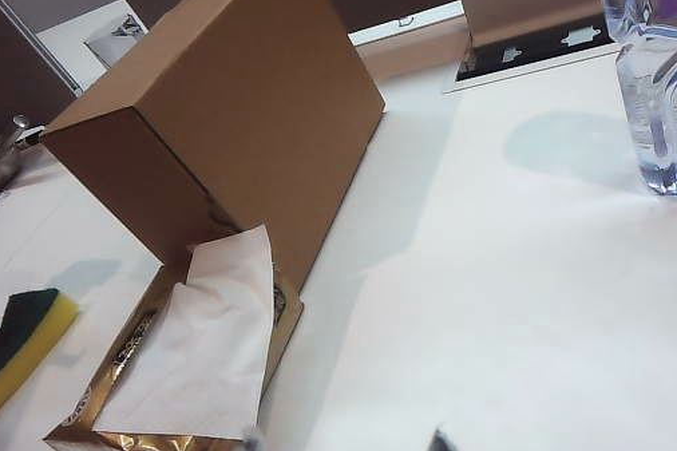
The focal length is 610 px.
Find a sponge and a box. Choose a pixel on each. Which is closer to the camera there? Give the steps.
Sponge: at (6, 355), depth ≈ 49.9 cm
Box: at (232, 123), depth ≈ 39.6 cm
Comparison: 39.6 < 49.9
Closer: box
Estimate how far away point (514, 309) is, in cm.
35.3
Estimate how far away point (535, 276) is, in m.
0.36
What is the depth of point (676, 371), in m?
0.29
